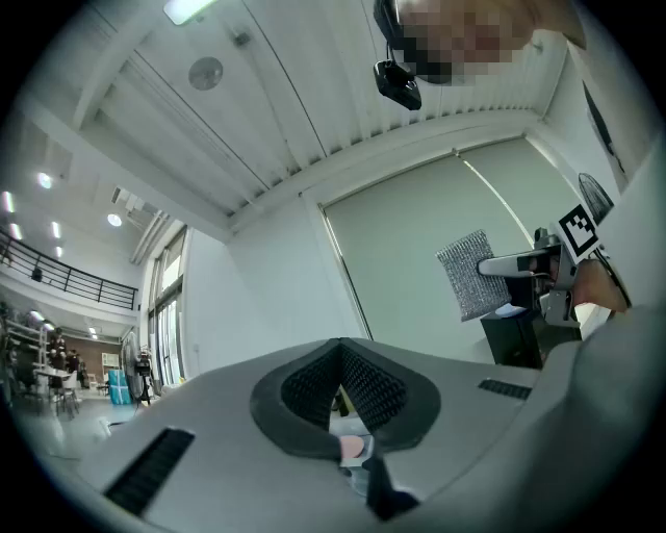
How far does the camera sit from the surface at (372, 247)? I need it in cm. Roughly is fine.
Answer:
142 centimeters
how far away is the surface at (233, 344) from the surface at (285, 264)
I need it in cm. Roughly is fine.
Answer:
96 centimeters
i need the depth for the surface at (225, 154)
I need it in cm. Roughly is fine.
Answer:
110 centimeters
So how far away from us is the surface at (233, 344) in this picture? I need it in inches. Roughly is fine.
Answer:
51 inches
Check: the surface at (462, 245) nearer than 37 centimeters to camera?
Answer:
yes
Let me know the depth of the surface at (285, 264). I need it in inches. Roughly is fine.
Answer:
55 inches
